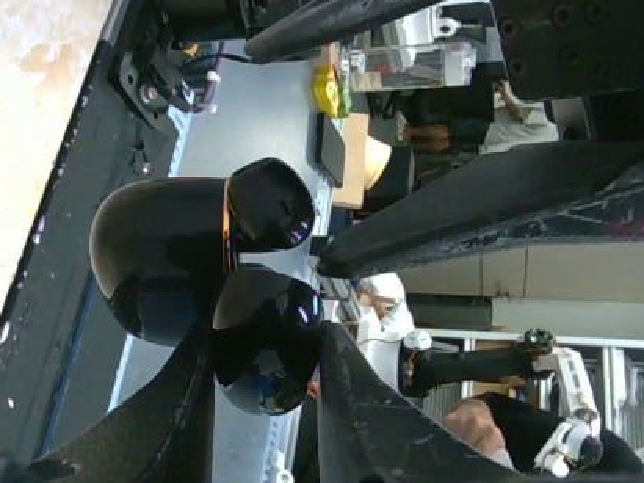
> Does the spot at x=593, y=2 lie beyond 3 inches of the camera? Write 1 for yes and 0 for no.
1
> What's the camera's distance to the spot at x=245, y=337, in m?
0.122 meters
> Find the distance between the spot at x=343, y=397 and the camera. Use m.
0.104 meters
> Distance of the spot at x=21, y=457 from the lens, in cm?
36.7 centimeters
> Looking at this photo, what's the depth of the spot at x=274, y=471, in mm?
769 millimeters
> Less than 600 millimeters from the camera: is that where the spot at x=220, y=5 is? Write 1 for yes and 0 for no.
1
